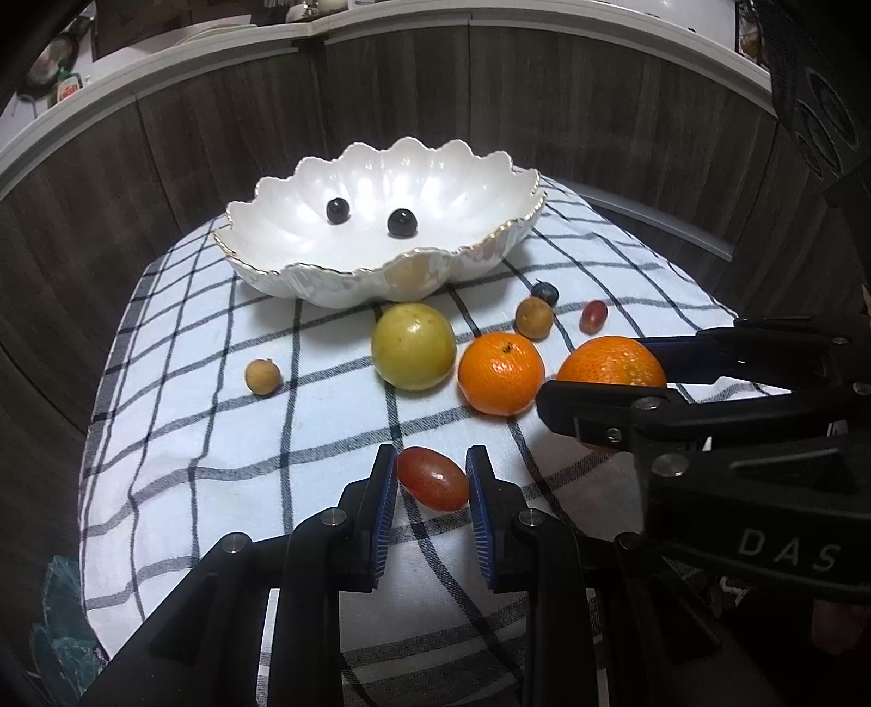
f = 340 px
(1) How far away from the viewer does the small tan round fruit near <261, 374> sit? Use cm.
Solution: 18.6 cm
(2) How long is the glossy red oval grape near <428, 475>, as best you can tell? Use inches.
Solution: 1.1 in
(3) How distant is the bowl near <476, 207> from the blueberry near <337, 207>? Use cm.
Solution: 14.5 cm
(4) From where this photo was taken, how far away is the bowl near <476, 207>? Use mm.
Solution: 315 mm
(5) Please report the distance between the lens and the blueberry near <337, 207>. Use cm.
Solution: 31.1 cm
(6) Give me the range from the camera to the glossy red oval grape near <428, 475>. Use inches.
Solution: 4.4 in
